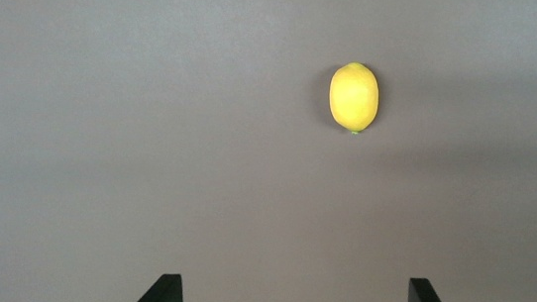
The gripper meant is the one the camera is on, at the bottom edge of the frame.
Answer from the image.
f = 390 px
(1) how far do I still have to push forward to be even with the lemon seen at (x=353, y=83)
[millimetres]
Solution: Around 314 mm.
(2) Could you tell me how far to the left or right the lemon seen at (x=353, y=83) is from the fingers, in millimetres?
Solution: Right: 50 mm.
